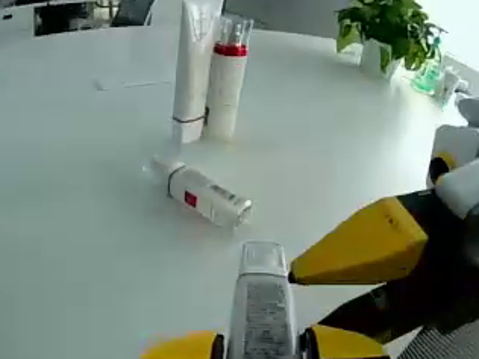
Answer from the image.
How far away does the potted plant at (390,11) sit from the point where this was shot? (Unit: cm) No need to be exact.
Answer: 89 cm
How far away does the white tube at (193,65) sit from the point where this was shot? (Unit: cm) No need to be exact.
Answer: 34 cm
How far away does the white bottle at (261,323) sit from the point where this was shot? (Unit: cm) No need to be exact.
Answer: 10 cm
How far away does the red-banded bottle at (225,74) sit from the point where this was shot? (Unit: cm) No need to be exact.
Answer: 37 cm
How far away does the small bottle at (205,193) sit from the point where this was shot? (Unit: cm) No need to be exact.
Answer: 29 cm
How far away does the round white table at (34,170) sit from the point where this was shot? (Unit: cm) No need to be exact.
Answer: 30 cm
